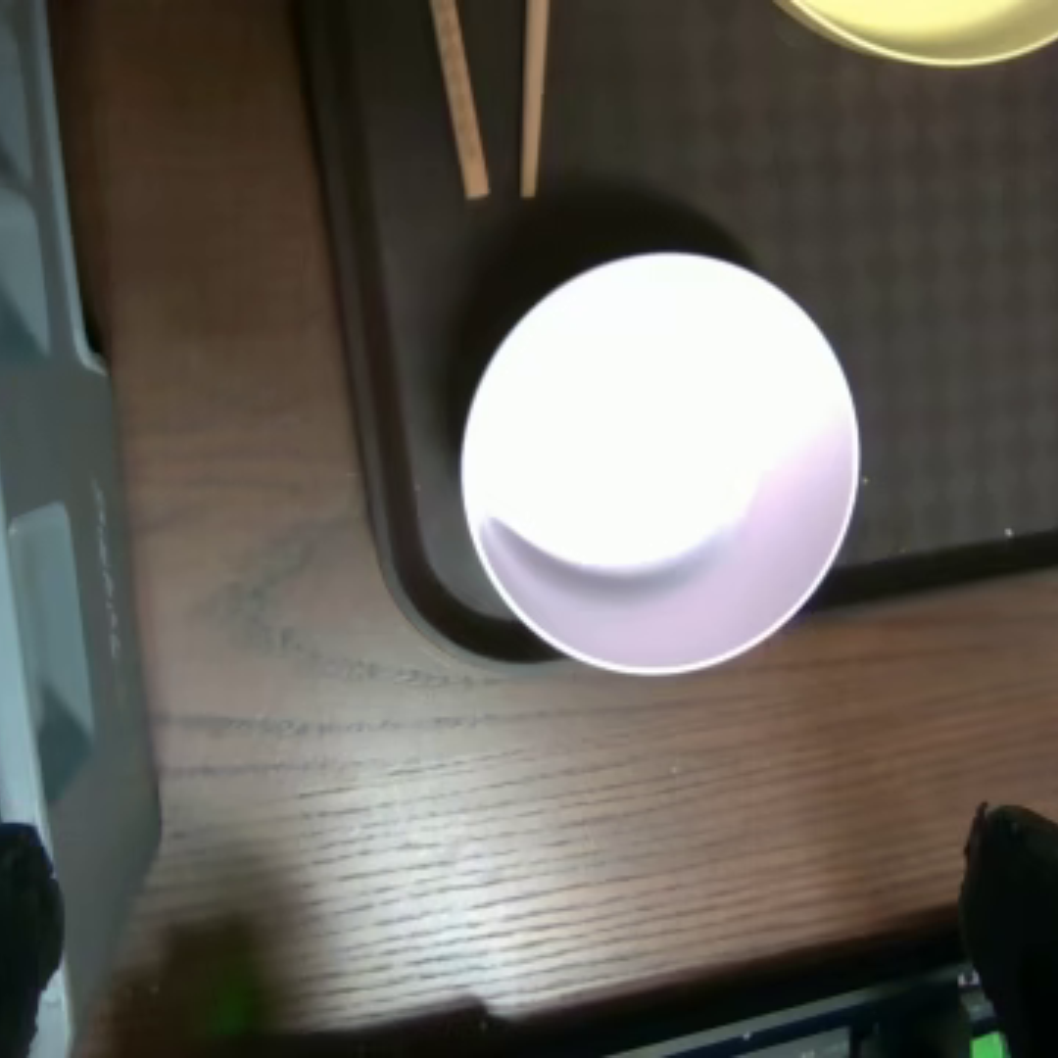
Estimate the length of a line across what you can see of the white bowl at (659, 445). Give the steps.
Actual span ~ 12.0 cm
Opposite edges: (659, 254), (659, 671)
Span in the image = 671 - 254 = 417 px
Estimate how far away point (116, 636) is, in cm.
26.8
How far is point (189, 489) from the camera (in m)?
0.292
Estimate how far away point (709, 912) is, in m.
0.349
